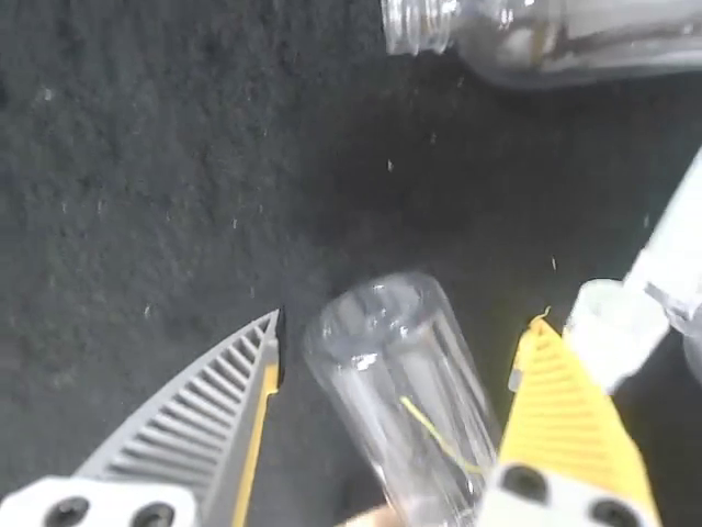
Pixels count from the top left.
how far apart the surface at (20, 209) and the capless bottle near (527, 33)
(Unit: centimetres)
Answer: Just about 15.7 centimetres.
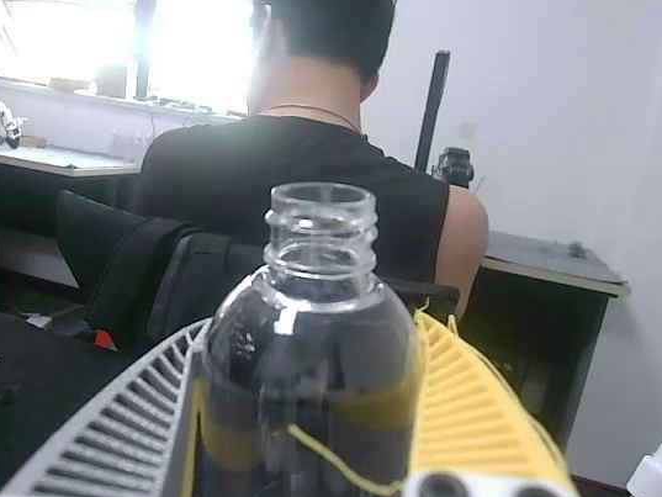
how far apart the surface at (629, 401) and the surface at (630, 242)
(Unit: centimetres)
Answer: Just about 50.3 centimetres.
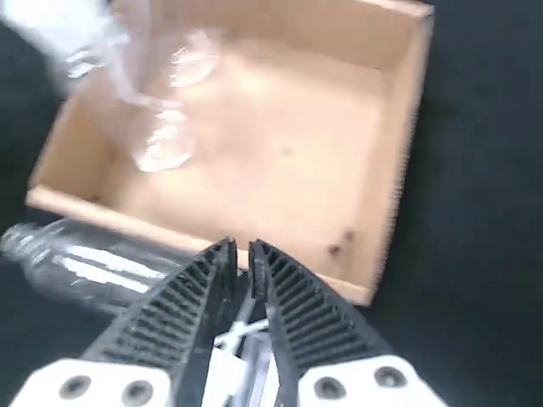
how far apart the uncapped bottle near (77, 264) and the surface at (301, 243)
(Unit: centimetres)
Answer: Just about 12.8 centimetres.
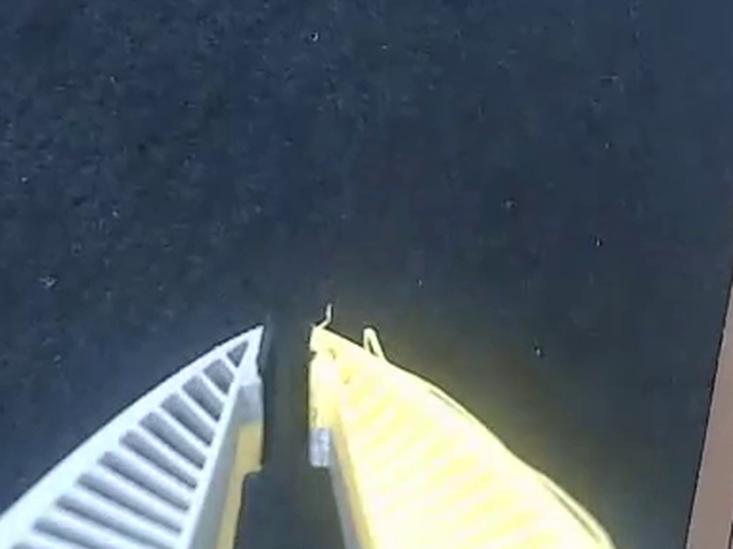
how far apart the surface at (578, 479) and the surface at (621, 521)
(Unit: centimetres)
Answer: Just about 1.3 centimetres.
